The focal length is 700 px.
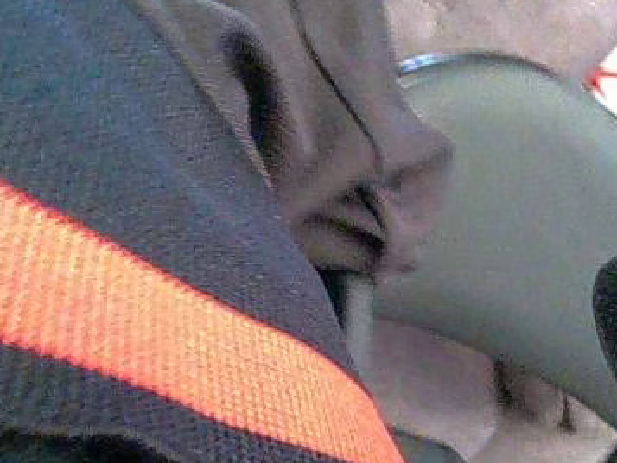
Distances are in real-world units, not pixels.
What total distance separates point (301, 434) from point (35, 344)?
0.083 feet

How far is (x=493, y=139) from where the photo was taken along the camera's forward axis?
41.2cm

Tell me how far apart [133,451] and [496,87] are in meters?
0.381

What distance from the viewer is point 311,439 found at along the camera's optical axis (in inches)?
2.58

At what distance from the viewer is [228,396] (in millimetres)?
62

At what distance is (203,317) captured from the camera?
2.61 inches

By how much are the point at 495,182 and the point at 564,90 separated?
0.225ft

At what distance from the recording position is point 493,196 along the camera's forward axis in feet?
1.401

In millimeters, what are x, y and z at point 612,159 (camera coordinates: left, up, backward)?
(-196, 46, -448)

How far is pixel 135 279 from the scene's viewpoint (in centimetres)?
6.3

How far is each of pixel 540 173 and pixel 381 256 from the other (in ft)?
0.848

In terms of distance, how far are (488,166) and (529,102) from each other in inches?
1.72

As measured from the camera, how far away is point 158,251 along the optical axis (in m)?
0.067

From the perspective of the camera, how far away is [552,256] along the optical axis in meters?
0.463

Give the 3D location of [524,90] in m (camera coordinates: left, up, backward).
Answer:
(-0.126, 0.081, -0.410)

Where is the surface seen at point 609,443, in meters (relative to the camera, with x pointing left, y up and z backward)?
(-0.333, -0.234, -0.744)

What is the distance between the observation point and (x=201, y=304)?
6.7 centimetres
